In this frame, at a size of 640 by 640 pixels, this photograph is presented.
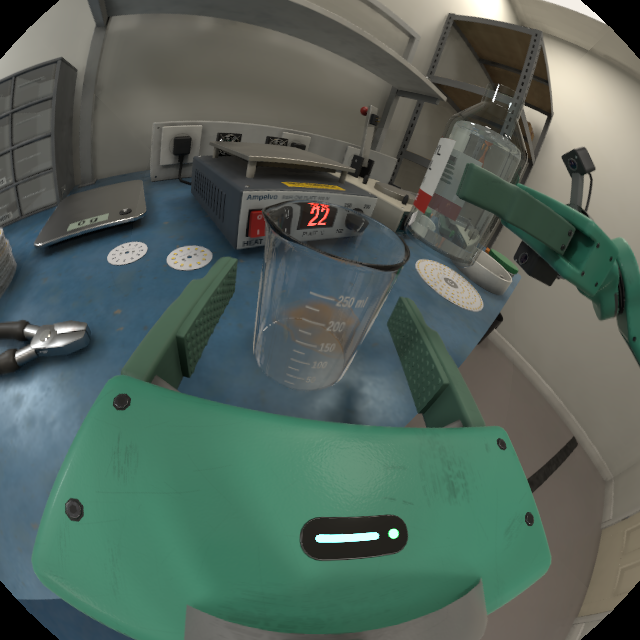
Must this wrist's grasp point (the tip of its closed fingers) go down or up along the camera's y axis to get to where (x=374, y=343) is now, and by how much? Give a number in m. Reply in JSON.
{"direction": "down", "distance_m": 0.036}

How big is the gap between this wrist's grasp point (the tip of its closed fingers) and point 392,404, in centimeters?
9.2

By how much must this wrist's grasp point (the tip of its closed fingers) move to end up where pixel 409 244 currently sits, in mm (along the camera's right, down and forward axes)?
(161, -118, 265)

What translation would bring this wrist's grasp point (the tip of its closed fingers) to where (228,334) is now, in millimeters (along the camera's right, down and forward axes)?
(-64, 27, 23)

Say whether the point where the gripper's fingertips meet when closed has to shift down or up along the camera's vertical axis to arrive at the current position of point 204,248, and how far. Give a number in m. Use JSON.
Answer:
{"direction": "up", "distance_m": 0.060}

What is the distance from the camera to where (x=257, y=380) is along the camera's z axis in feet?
0.489

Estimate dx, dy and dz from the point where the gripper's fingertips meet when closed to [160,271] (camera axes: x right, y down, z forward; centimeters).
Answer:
(-14.7, -2.9, 5.1)

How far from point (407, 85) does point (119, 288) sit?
3.211ft

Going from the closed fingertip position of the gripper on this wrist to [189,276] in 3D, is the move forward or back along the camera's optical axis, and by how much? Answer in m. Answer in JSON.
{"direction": "forward", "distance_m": 0.056}

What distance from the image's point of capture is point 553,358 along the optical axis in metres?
1.292

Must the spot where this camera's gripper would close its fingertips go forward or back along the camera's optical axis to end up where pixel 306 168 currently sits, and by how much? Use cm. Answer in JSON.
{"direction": "forward", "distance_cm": 13.1}

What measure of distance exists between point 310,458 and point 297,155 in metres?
0.339

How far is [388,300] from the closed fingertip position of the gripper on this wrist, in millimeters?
131

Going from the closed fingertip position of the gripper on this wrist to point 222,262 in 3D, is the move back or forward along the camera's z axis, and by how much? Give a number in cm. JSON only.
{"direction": "back", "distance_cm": 2.4}

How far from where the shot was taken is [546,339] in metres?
1.324

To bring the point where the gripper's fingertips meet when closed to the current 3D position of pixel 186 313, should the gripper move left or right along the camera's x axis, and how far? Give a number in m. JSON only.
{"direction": "left", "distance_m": 0.047}

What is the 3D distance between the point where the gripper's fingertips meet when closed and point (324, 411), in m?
0.073

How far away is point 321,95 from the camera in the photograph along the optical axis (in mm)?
572

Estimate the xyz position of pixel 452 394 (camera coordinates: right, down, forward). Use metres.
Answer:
(0.052, 0.029, 0.086)

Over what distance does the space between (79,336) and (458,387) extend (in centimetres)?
21.8
